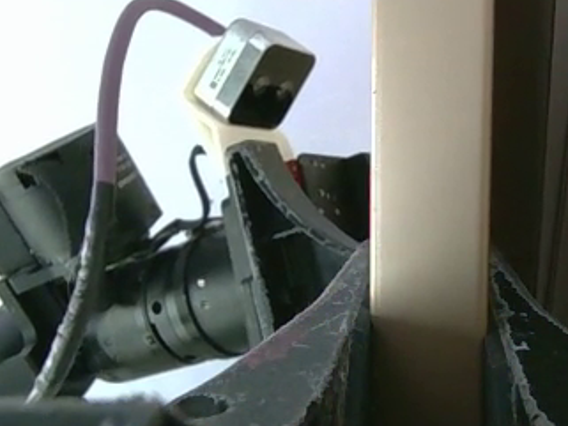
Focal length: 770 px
(1) Not the pixel distance, the real one: how far is the spot at (563, 287) from the spot at (128, 94)?
Solution: roughly 55.0 cm
(2) What depth does the camera see the spot at (138, 2) at?
Solution: roughly 68.8 cm
(3) I'd like the distance from the camera to the spot at (138, 66).
Solution: roughly 73.3 cm
(4) Can you tell how far the spot at (128, 94) is from the camera?
Solution: roughly 74.0 cm
(5) I'd like the distance from the camera to the spot at (115, 375).
Solution: roughly 39.2 cm
(6) From the camera, how far is the spot at (280, 99)?
Solution: roughly 36.2 cm
(7) Is the spot at (101, 174) less than 60 cm out from the lens? Answer yes or no.
Solution: yes
